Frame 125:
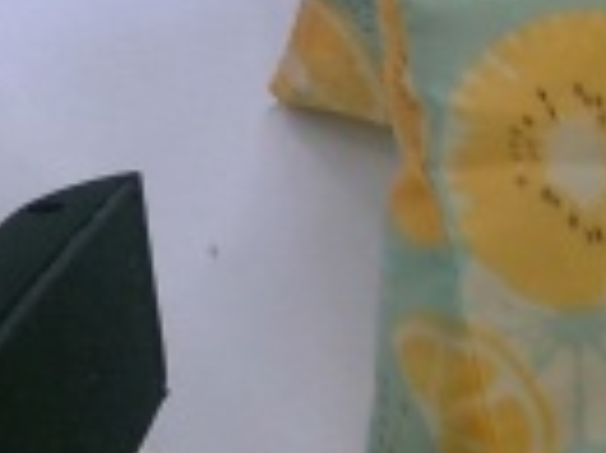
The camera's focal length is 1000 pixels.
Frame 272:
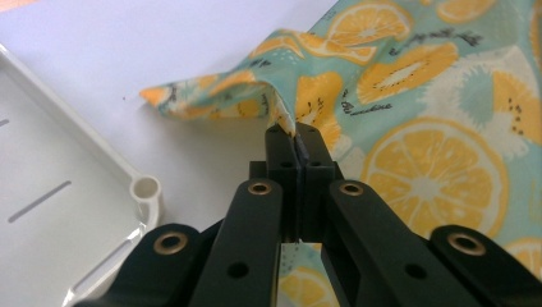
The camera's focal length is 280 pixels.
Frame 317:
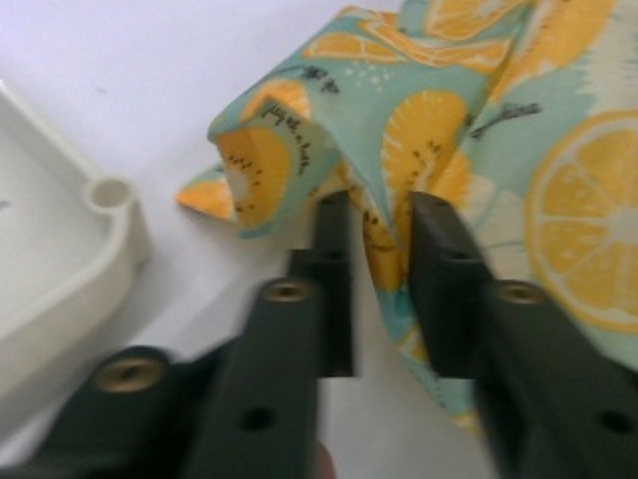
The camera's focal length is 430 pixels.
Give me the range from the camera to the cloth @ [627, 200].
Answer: Roughly 10.0 centimeters.
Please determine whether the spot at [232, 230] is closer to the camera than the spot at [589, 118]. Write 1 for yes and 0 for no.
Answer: 0
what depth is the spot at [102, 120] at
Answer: Maybe 21.4 centimeters.
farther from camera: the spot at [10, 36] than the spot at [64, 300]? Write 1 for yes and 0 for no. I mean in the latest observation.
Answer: 1
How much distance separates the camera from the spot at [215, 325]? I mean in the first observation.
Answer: Looks like 23.0 centimeters.
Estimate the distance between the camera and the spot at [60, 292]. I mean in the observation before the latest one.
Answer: Around 14.9 centimeters.
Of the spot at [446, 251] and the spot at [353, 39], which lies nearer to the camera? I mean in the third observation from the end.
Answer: The spot at [446, 251] sits closer.
